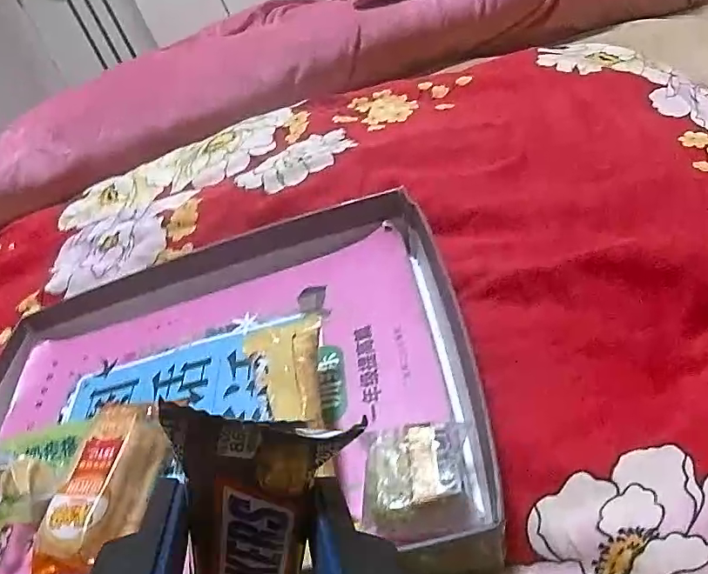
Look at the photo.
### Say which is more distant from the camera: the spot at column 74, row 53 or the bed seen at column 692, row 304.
The spot at column 74, row 53.

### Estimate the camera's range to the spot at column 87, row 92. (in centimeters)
72.6 centimetres.

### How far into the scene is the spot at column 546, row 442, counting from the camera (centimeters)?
19.8 centimetres.

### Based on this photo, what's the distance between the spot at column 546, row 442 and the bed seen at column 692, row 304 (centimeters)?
11.0 centimetres.

